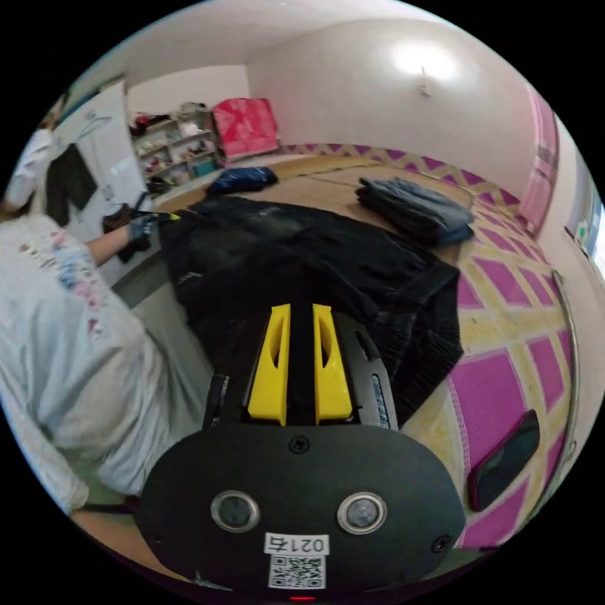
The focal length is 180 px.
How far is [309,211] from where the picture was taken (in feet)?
1.76

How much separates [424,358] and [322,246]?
29.6cm

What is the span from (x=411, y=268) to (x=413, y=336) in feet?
0.59

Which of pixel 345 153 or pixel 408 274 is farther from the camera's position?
pixel 345 153

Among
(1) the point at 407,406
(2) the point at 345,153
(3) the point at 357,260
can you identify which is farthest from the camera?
(2) the point at 345,153

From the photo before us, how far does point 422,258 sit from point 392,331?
24.5 cm

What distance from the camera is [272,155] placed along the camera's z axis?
2.41 m

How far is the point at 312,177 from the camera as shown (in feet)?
2.96

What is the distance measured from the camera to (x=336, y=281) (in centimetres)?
28.0

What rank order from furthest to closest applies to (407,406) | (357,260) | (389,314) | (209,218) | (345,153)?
1. (345,153)
2. (209,218)
3. (357,260)
4. (389,314)
5. (407,406)

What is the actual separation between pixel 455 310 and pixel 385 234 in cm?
25.6

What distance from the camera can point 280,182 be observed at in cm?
87.1

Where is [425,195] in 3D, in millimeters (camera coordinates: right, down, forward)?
(445, -394, 458)

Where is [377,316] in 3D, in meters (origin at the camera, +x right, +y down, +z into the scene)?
(0.114, 0.013, 0.243)

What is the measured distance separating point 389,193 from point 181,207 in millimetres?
1127

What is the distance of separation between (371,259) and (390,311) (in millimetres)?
140

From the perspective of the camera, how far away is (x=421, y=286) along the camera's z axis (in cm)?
28.5

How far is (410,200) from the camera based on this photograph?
433 mm

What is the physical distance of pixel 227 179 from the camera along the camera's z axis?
76.7 centimetres

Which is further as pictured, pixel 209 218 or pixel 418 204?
pixel 209 218

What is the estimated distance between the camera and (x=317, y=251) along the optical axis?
1.199 feet

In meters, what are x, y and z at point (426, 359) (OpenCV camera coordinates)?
(0.163, 0.068, 0.189)

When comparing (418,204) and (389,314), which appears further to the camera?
(418,204)
